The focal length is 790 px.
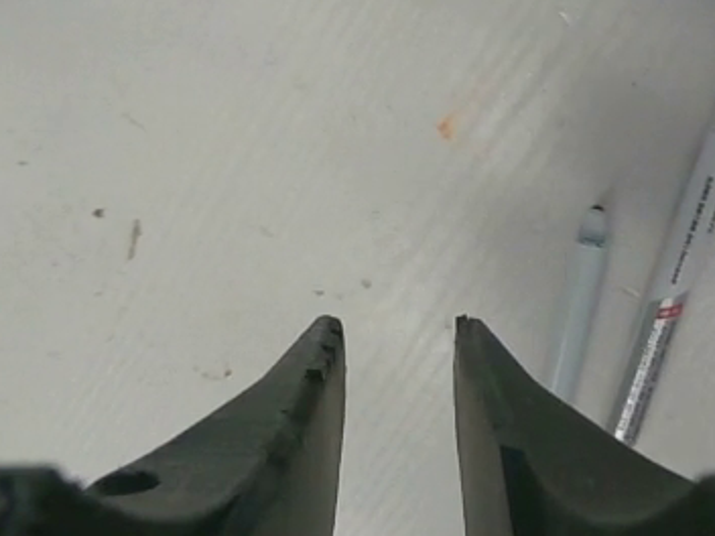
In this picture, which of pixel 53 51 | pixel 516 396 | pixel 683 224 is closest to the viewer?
pixel 516 396

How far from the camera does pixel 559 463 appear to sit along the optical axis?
80 millimetres

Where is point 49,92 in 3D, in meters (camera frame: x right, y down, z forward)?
(-0.106, -0.061, 0.278)

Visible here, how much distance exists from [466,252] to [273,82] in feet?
0.264

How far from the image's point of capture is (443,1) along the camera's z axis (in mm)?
224

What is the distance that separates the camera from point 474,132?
0.754ft

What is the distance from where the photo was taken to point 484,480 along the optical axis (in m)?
0.088

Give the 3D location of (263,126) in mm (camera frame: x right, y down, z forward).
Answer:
(-30, -45, 253)

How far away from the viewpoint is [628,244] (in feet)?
0.728

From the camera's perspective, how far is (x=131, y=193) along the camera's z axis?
277 millimetres

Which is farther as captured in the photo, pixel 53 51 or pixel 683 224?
pixel 53 51

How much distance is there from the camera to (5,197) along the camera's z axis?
296 mm

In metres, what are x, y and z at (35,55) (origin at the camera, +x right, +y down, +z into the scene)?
(-0.111, -0.073, 0.277)

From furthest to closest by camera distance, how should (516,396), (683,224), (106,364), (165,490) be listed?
(106,364)
(683,224)
(516,396)
(165,490)

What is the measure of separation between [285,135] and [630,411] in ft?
0.440

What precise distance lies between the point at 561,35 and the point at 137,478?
7.09 inches

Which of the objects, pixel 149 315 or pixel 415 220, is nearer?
pixel 415 220

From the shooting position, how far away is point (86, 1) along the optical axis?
26.5 cm

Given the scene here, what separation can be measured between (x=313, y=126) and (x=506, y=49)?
0.064m

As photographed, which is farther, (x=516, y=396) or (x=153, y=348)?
(x=153, y=348)

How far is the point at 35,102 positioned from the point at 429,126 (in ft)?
0.469

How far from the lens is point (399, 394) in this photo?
259 mm
